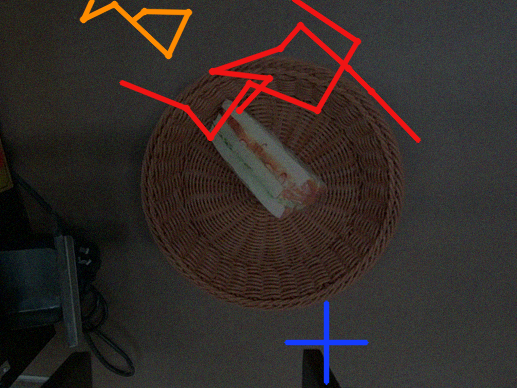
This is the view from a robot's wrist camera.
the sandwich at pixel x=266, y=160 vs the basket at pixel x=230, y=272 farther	The basket
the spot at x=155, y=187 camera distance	0.43 m
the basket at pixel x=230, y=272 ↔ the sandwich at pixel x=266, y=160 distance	0.19 m
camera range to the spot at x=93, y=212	0.49 m
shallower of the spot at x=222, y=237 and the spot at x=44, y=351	The spot at x=222, y=237
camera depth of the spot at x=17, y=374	0.46 m
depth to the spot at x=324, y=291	0.44 m
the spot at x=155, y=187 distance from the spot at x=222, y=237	0.11 m
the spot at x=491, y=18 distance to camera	0.41 m
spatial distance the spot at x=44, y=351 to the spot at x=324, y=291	0.46 m
